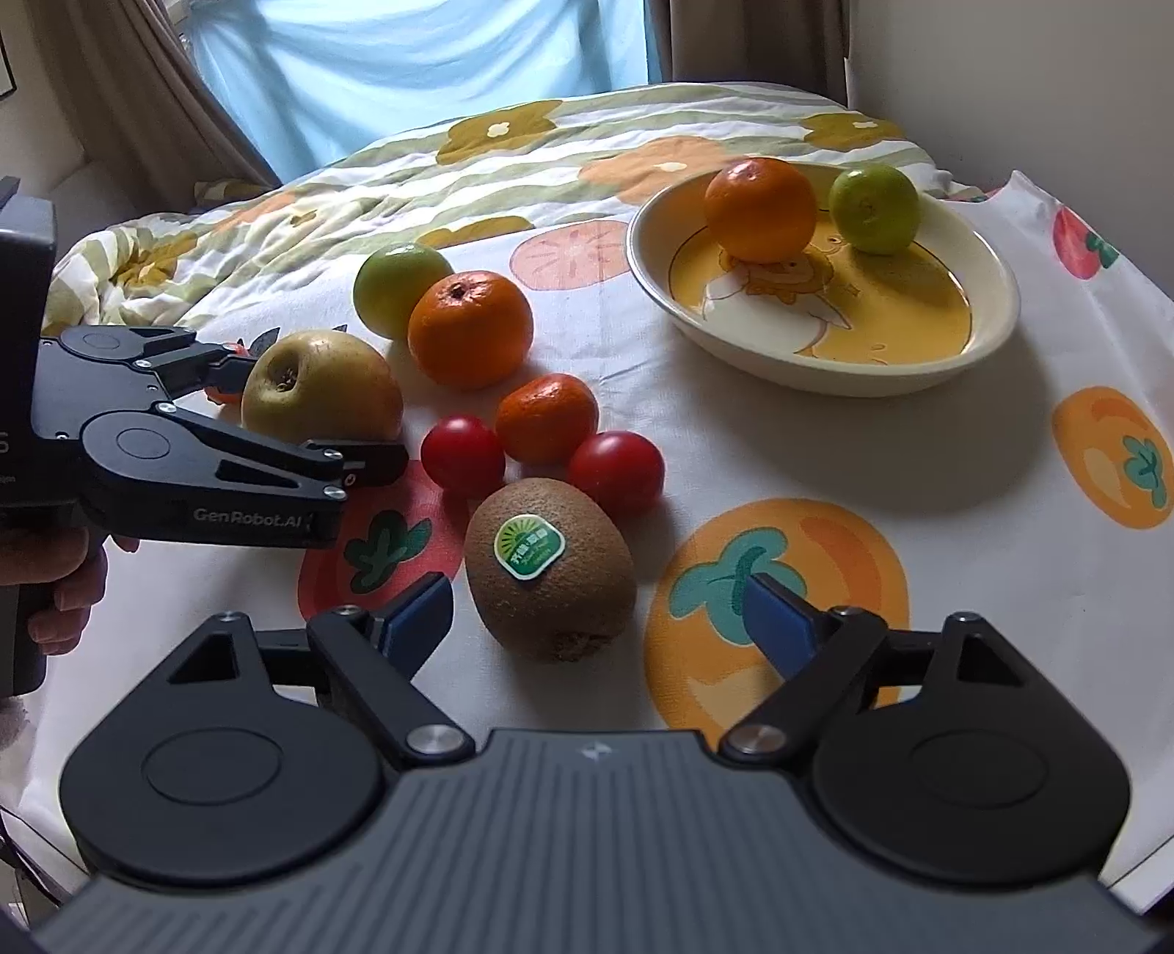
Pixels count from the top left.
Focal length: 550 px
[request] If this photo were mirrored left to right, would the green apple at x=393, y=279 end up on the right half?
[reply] yes
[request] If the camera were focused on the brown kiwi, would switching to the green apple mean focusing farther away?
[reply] yes
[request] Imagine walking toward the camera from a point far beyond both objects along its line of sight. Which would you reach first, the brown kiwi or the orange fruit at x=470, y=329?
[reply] the orange fruit
